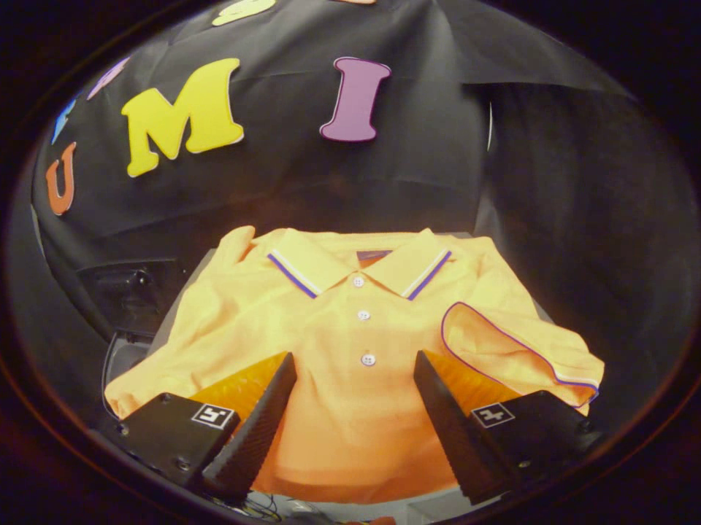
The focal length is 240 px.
What depth would a depth sensor at the camera report for the orange polo shirt at [352, 335]?

~153 millimeters

Give me the depth of the surface at [177, 359].

~121 millimeters

how far apart the orange polo shirt at [352, 335] and the surface at [265, 384]

~72 millimeters

closer to camera: the surface at [340, 183] or the surface at [342, 239]?

the surface at [342, 239]

Can you tell how far the surface at [265, 384] is from the camera?

~99 millimeters

Let me know whether the surface at [378, 361] is farther from the camera than 100 millimeters. Write 1 for yes and 0 for no.

1

